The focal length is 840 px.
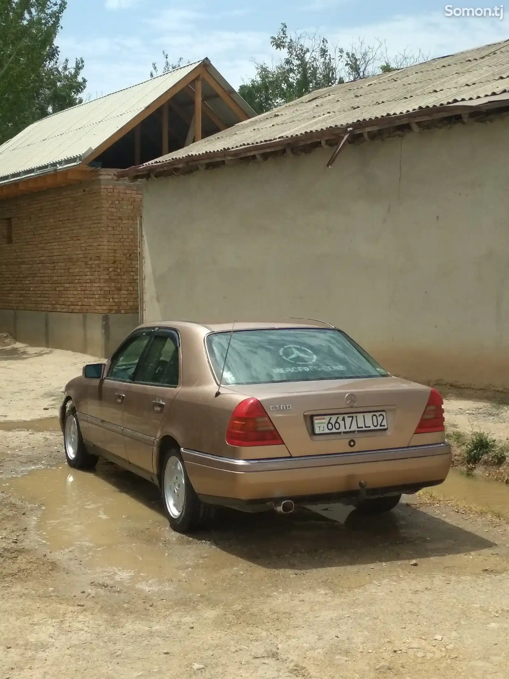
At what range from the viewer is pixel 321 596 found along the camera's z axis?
13.9 ft

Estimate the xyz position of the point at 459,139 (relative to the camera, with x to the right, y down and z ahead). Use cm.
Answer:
(238, -232, 975)

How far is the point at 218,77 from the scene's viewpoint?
18531mm

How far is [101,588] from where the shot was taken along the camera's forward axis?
450 cm

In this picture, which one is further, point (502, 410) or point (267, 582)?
point (502, 410)

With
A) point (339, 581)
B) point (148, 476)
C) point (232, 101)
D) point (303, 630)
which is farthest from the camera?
point (232, 101)

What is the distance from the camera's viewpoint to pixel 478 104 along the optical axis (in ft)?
29.3

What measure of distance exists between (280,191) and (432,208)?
3020 mm

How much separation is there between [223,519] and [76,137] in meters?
15.0

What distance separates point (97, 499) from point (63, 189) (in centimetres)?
1325

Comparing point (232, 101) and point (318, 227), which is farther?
point (232, 101)

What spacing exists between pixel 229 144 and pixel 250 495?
9.67 metres

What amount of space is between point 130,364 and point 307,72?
36061mm

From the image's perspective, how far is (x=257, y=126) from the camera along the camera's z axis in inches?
612

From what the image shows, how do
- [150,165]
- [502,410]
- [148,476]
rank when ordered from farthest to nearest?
1. [150,165]
2. [502,410]
3. [148,476]

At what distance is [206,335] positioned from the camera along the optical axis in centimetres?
568

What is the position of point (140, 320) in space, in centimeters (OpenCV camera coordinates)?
(-221, -36, 1631)

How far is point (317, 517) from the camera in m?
5.91

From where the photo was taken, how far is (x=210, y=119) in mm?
20094

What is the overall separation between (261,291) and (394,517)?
23.7 ft

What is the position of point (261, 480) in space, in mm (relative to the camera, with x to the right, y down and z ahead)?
(39, 797, 4758)

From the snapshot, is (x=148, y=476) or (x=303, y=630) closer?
(x=303, y=630)

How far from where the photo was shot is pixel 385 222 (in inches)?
420
